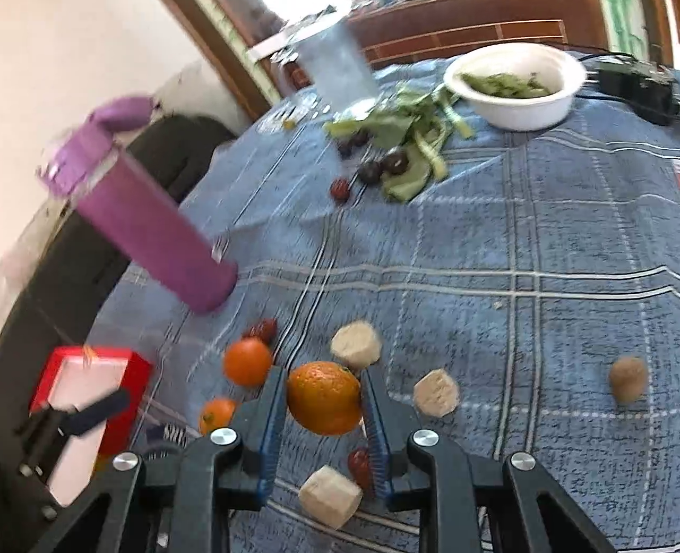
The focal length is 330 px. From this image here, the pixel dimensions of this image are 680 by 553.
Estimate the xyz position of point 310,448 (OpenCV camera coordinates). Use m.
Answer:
(-0.016, 0.099, 0.170)

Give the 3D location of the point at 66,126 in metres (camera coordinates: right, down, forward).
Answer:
(-1.101, -0.643, 0.879)

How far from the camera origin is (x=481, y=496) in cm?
6.2

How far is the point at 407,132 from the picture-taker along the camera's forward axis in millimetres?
310

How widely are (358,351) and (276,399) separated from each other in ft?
0.30

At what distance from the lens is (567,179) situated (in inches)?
8.04

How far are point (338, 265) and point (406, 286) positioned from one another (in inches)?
2.46

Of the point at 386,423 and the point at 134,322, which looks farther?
the point at 134,322

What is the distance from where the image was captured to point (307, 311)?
0.784 ft

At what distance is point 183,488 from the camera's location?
5.3 centimetres

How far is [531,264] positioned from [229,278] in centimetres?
25.3

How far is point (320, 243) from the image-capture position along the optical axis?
0.28 m

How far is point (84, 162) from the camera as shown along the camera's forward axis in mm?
173

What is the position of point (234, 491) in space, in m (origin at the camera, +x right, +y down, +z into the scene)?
(-0.023, 0.049, 0.060)

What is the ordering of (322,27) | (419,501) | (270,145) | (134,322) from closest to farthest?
(419,501)
(322,27)
(134,322)
(270,145)

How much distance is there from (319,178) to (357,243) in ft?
0.43

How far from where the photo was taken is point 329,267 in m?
0.26

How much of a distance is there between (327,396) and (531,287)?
0.14 metres

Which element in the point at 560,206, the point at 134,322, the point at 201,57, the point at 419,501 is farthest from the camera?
the point at 201,57

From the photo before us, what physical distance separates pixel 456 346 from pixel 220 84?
5.967 feet

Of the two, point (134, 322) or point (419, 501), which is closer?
point (419, 501)

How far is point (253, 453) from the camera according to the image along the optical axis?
0.07 meters

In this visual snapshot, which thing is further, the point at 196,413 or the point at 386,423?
the point at 196,413
